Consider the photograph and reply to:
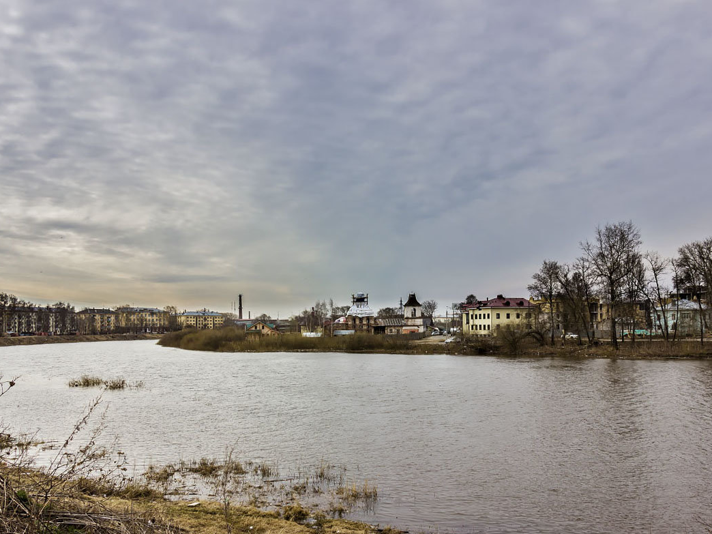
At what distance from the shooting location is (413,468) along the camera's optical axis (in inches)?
601

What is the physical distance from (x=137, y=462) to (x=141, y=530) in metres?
9.89

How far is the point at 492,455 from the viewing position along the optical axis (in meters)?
16.7

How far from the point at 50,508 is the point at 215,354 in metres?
73.5

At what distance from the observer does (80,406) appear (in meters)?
26.8

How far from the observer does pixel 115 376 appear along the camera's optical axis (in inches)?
1681

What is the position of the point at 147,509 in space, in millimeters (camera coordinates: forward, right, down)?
(10221, -4101, 4783)

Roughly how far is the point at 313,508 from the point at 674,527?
25.4ft

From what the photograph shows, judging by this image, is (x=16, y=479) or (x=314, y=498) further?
(x=314, y=498)

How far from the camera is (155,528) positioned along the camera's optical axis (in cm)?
752

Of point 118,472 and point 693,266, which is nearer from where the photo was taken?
point 118,472

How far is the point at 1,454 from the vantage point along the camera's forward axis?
1588 centimetres

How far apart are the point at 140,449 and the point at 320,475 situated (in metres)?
7.04

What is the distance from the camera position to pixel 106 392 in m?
32.8

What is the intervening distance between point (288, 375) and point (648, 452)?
31.6 m

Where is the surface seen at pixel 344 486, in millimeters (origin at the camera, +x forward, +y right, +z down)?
(13509, -311, 5737)

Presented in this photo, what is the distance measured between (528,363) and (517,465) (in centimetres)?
4109

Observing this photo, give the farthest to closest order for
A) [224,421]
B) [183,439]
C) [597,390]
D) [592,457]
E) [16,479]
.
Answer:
1. [597,390]
2. [224,421]
3. [183,439]
4. [592,457]
5. [16,479]

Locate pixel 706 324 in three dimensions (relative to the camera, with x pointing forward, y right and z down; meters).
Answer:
(71.27, 48.51, 8.06)

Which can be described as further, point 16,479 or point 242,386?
point 242,386

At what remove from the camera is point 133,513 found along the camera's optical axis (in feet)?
28.6

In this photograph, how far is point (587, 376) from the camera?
41370mm

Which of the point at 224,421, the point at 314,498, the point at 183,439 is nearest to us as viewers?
the point at 314,498
